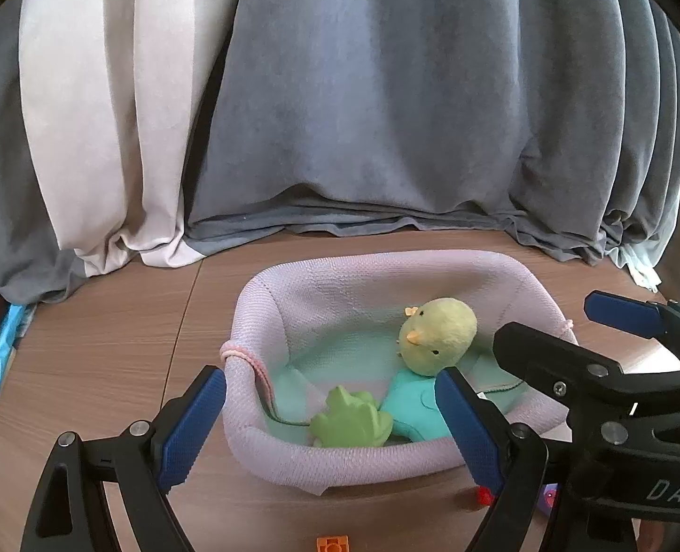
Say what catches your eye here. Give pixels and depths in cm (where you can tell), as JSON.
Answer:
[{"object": "teal star plush", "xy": [416, 414], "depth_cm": 18.6}, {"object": "orange block", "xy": [333, 549]}, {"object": "yellow chick plush", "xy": [439, 333], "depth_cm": 17.8}, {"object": "lilac knitted basket", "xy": [353, 460], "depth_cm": 11.2}, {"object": "green soft toy", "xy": [353, 426], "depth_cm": 15.9}]

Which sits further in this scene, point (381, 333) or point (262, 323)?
point (381, 333)

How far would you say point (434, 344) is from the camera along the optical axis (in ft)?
0.592

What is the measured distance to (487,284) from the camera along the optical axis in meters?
0.221

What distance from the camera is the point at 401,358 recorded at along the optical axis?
0.249 meters

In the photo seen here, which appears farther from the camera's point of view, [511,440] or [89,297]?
[89,297]

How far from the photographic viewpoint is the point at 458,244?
0.437 metres

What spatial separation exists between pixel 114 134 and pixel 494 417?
414 millimetres

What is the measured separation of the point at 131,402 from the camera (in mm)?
224

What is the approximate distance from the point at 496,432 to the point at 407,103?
0.393 metres

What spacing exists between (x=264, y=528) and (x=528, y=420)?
0.201m

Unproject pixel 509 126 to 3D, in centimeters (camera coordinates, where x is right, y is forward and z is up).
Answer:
(23.2, 30.8, 20.5)

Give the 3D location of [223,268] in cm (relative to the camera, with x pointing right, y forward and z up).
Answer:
(-16.3, 38.5, 1.2)

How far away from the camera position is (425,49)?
0.284 metres

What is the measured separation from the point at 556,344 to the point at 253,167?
335 millimetres

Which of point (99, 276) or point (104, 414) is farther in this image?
point (99, 276)

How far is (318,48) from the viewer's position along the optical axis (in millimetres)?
233

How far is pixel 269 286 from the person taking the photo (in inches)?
7.72
